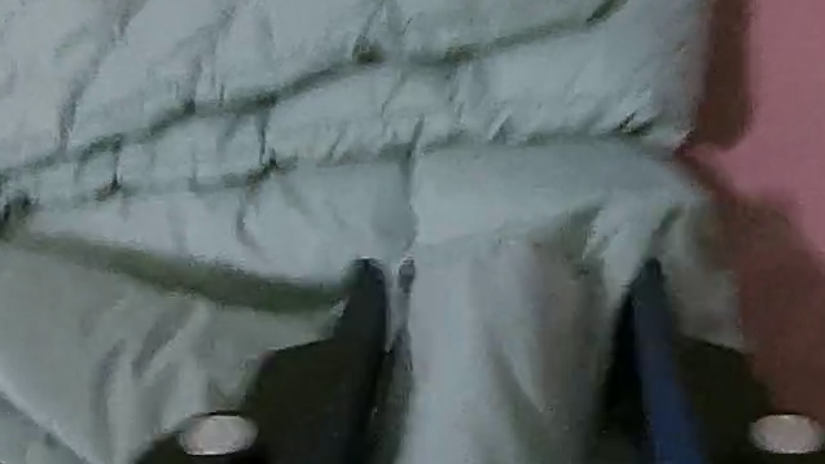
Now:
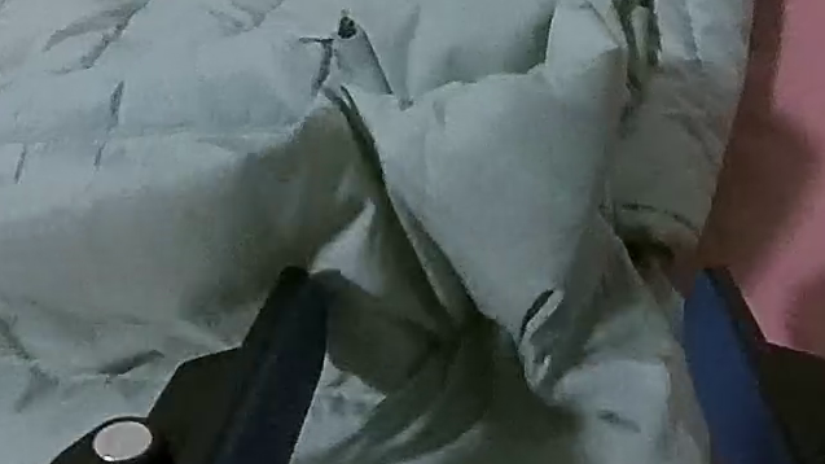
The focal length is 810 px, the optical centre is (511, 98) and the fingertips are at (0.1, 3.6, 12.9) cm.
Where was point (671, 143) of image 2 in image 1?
[654, 30]
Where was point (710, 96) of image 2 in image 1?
out of view
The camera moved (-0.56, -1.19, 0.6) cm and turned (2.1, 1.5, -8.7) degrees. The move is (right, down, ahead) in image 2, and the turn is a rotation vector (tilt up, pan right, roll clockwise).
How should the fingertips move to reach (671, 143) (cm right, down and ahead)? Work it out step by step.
Same point in image 1: (654, 30)
Lens distortion: small
With the camera's turn undone = (654, 30) rotated by (-2.1, -1.5, 8.7) degrees = (638, 81)
Disparity in y = 81 - 143 = -62 px
Pixels from centre = 81 - 98 = -17 px
Depth = (focal length * move down - pixels from centre * move ahead) / disparity = (810 * (-1.19) - (-17) * 0.6) / (-62) = (-963.9 - (-10.2)) / (-62) = -953.7 / (-62) = 15.4 cm
Right of the camera = (x - centre x) * depth / focal length = (671 - 511) * 15.4 / 810 = 3.0 cm
Down from the camera = (y - centre y) * depth / focal length = (143 - 98) * 15.4 / 810 = 0.9 cm
Offset = (right, down, depth) - fingertips = (3.0, 0.9, 15.4) - (0.1, 3.6, 12.9) = (2.9, -2.7, 2.5) cm
Between the fingers? no
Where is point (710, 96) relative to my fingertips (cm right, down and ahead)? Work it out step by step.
Same point in image 1: out of view, so can't triangulate
Estimated depth ≈ 16.7 cm
Right of the camera = (x - centre x) * depth / focal length = (710 - 511) * 16.7 / 810 = 4.1 cm
Down from the camera = (y - centre y) * depth / focal length = (96 - 98) * 16.7 / 810 = 0.0 cm
Offset = (right, down, depth) - fingertips = (4.1, 0.0, 16.7) - (0.1, 3.6, 12.9) = (4.0, -3.6, 3.8) cm
Between the fingers? no
